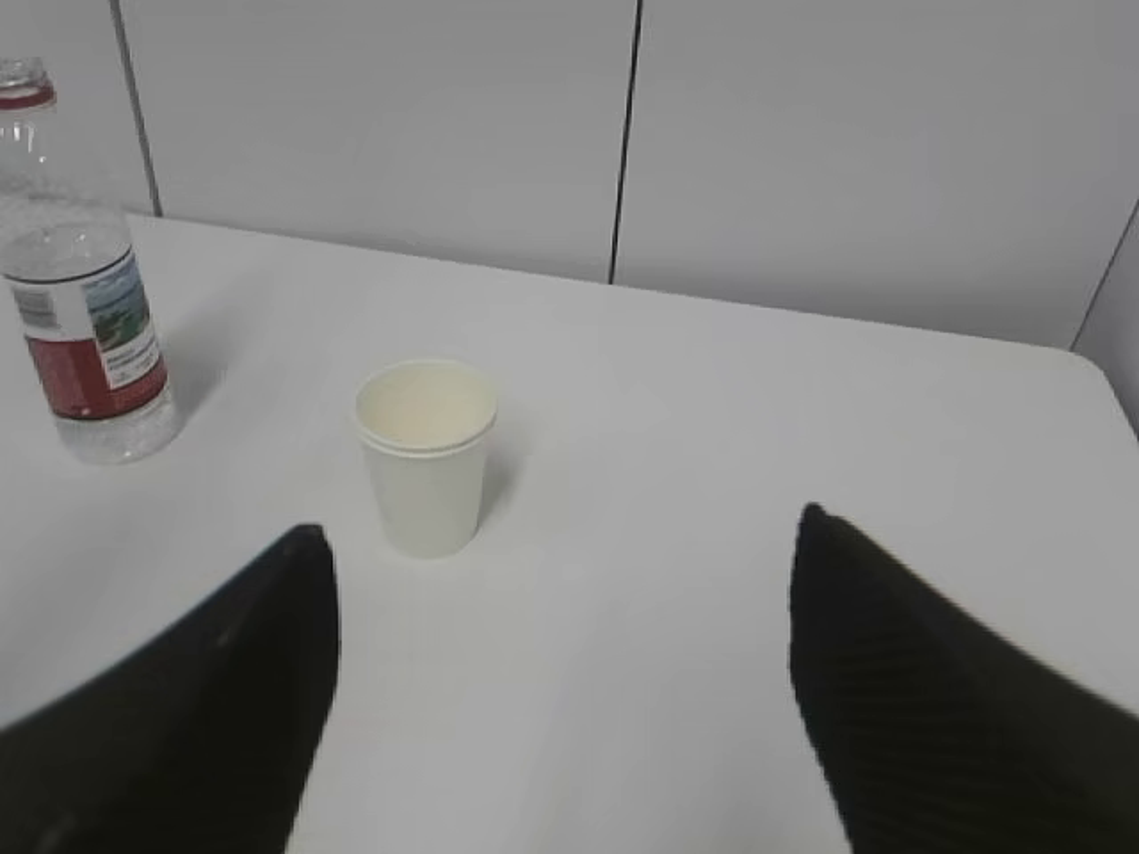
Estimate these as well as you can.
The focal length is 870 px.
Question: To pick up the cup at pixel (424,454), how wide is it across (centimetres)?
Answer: Just about 6.4 centimetres.

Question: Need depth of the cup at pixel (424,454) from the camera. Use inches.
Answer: Roughly 16.5 inches.

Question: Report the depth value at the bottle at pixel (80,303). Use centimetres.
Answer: 45.7 centimetres from the camera.

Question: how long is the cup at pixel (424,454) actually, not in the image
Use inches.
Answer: Maybe 4.3 inches.

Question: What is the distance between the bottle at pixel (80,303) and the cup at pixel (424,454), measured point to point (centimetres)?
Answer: That's roughly 20.2 centimetres.

